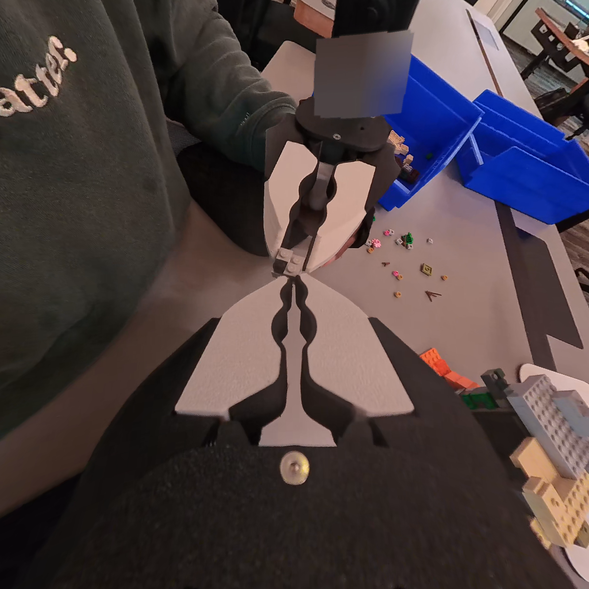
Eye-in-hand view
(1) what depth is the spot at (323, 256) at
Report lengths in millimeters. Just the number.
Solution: 152
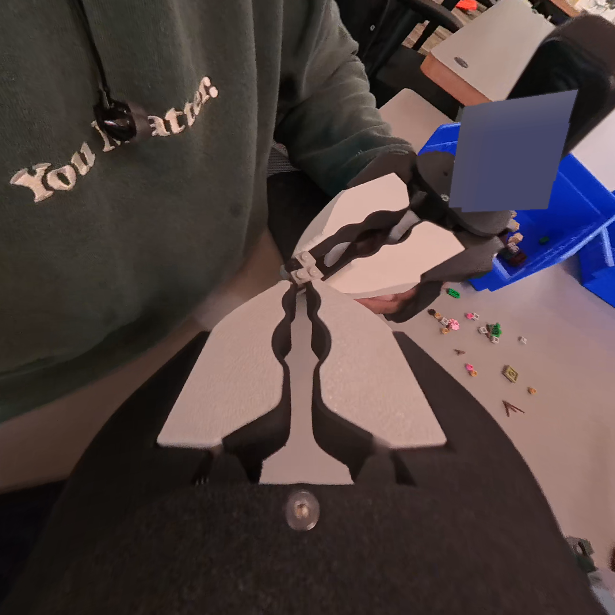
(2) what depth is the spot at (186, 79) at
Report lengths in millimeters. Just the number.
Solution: 151
